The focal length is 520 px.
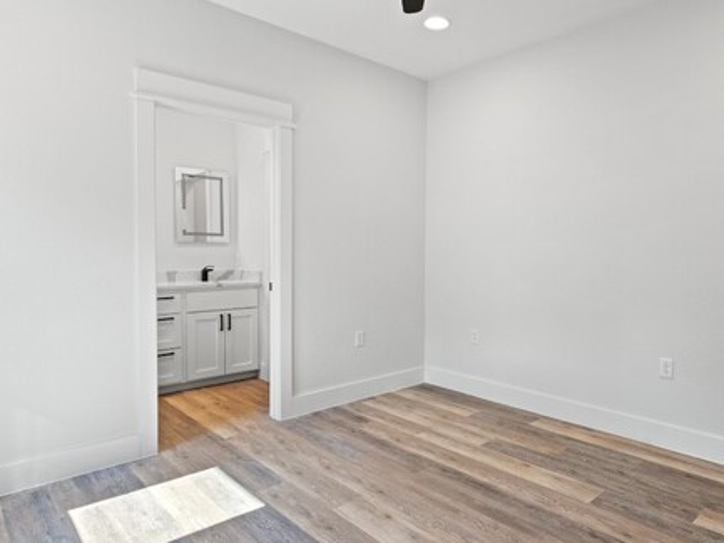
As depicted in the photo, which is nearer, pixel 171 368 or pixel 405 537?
pixel 405 537

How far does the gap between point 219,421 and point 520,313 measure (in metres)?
2.17

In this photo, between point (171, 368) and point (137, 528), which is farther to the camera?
point (171, 368)

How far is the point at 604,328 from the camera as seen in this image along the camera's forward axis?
3.13 meters

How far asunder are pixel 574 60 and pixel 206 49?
90.9 inches

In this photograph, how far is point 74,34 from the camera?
2.76 metres

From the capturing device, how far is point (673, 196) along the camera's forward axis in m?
2.77

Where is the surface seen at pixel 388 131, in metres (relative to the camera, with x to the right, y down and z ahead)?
(0.23, -1.12, 4.10)

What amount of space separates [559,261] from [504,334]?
2.39 feet

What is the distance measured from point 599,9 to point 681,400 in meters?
2.35

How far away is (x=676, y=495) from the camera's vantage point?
2.32m

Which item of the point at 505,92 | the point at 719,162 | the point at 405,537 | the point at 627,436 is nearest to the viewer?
the point at 405,537

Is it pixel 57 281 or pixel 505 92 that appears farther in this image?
pixel 505 92

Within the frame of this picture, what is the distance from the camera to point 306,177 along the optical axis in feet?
12.0

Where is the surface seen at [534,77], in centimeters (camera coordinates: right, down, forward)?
(122, -137, 347)

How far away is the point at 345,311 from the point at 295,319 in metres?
0.43

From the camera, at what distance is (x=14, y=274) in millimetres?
2672

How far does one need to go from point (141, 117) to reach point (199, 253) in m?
2.29

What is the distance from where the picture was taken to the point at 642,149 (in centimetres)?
290

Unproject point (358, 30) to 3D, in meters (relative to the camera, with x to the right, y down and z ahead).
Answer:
(-0.01, -1.59, 3.39)

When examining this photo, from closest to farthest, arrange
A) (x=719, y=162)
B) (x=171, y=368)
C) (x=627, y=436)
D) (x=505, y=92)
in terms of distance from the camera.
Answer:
1. (x=719, y=162)
2. (x=627, y=436)
3. (x=505, y=92)
4. (x=171, y=368)

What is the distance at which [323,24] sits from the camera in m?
3.33

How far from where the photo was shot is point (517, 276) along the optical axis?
144 inches
